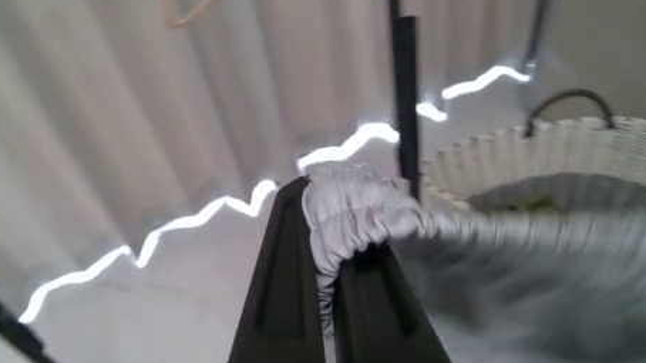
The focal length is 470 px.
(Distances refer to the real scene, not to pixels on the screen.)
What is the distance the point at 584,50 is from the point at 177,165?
49.96 inches

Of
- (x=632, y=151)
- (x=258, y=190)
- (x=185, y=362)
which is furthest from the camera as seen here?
(x=258, y=190)

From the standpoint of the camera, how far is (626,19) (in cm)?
136.0

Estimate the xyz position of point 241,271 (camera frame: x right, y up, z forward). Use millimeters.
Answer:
(-242, -265, 1336)

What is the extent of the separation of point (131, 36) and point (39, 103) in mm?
283

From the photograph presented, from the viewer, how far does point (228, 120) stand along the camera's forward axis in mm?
1358

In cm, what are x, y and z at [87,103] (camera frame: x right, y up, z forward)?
(-61.7, 20.6, 116.4)

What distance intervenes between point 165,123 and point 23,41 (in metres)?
0.400

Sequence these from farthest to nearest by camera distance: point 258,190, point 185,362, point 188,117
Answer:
point 258,190 → point 188,117 → point 185,362

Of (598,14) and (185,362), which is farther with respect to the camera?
(598,14)

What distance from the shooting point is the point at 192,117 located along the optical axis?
4.350 feet

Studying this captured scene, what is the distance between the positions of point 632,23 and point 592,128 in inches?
25.55

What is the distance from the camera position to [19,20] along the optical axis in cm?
99.3

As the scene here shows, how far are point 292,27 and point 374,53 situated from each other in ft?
1.045

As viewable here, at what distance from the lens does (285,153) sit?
4.957ft

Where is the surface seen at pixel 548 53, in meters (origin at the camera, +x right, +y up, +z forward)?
(0.717, 0.408, 1.579)

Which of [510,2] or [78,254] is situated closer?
[78,254]

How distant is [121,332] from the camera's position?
1227 millimetres

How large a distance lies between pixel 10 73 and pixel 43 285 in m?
0.685

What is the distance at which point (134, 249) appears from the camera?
1395 millimetres

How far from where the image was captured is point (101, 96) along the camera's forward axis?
1.170 meters

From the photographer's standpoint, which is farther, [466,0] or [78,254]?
[466,0]

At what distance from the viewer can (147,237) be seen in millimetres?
1433
